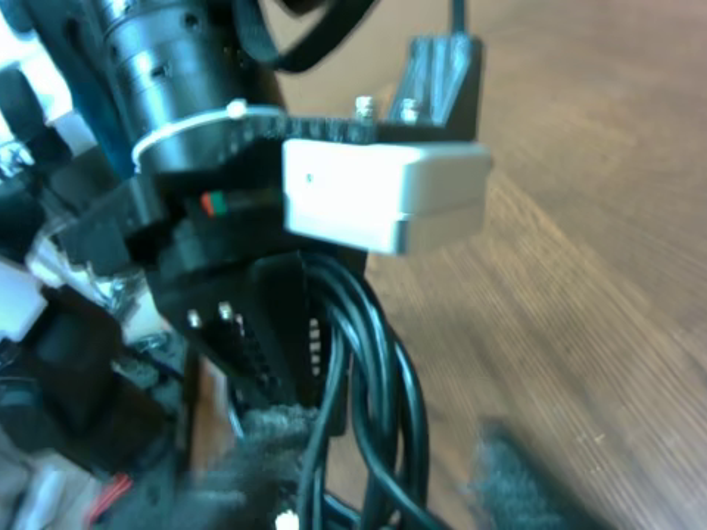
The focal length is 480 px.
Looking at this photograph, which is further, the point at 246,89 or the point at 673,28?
the point at 673,28

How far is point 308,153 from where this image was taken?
0.126 meters

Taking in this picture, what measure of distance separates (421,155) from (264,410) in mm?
117

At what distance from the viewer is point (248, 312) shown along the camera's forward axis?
15.3 cm

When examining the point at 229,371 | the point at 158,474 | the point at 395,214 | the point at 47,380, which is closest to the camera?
the point at 395,214

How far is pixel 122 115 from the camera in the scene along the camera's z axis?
0.165 m

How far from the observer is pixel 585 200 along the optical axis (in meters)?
0.416

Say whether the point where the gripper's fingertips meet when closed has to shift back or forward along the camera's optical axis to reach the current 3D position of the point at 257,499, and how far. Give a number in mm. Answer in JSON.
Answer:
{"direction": "back", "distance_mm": 20}

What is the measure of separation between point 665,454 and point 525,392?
0.087 m

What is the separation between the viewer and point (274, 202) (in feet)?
0.482

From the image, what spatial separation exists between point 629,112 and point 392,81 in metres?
0.449

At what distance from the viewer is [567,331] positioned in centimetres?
33.1

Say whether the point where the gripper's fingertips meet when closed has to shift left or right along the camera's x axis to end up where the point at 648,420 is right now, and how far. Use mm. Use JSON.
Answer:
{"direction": "right", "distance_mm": 165}

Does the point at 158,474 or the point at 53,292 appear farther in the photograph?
the point at 158,474

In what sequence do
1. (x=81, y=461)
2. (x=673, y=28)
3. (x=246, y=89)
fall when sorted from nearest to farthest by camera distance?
(x=246, y=89) → (x=81, y=461) → (x=673, y=28)

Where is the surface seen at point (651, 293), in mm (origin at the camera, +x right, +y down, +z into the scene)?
(212, 20, 322)

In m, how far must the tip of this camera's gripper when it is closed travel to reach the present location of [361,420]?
0.047

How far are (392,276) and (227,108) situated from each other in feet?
1.053

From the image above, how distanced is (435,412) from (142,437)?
220 mm

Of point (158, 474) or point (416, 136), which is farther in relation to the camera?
point (158, 474)

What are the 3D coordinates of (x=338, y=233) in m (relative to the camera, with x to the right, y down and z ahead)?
(-0.004, -0.008, 0.126)

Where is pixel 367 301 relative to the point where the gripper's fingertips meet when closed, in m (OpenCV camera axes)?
(-0.003, -0.023, 0.060)

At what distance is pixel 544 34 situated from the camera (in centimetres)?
71.6

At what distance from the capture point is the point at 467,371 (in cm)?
34.5

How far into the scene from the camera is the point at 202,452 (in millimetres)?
391

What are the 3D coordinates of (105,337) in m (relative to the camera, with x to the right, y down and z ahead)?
(-0.167, 0.049, 0.336)
